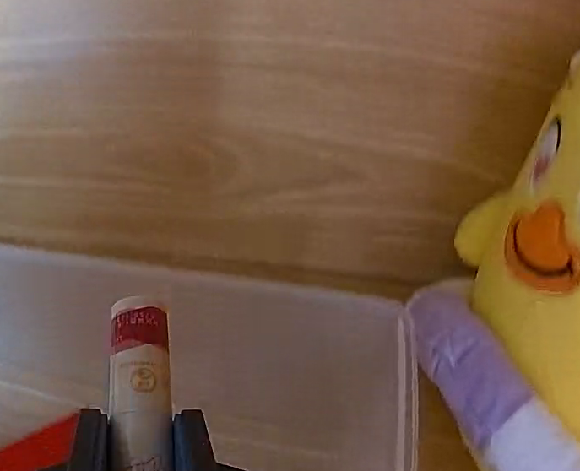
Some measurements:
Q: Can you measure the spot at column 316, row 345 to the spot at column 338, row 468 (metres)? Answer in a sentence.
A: In the real scene, the spot at column 316, row 345 and the spot at column 338, row 468 are separated by 0.06 m, point to point.
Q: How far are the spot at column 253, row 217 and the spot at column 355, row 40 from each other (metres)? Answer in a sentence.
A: As the crow flies, the spot at column 253, row 217 to the spot at column 355, row 40 is 0.11 m.
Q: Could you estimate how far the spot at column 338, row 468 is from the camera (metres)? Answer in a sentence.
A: From the viewpoint of this photo, the spot at column 338, row 468 is 0.20 m away.
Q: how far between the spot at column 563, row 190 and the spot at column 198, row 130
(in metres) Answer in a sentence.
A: Measured in 3D, the distance from the spot at column 563, row 190 to the spot at column 198, row 130 is 0.18 m.
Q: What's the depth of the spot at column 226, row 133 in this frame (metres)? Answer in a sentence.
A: Along the camera's viewing axis, the spot at column 226, row 133 is 0.26 m out.
